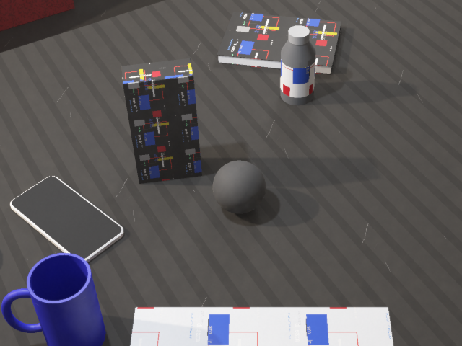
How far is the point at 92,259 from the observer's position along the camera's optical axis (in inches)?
39.60

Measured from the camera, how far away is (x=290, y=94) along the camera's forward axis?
47.18 inches

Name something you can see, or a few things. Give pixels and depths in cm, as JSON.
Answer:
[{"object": "bottle", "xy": [297, 67], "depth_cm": 116.0}, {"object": "phone", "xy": [67, 218], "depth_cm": 104.8}]

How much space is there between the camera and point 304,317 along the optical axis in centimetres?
93.4

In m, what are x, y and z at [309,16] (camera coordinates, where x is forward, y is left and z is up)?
(1.379, -0.134, 0.269)

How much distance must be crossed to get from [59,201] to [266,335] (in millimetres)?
343

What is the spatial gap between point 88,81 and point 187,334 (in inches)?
20.07

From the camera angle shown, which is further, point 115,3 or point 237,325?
point 115,3

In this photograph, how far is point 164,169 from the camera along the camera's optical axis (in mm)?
1088

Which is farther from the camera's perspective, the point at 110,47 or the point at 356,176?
the point at 110,47

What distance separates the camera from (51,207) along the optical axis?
1063 mm

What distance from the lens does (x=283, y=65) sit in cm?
117.3

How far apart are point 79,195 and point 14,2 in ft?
5.432

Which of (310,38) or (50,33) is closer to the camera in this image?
(310,38)

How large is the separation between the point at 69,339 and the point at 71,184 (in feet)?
0.949

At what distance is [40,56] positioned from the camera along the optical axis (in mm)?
1322

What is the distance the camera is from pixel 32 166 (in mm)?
1134

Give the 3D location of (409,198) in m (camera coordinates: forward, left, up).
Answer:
(1.064, -0.236, -0.034)
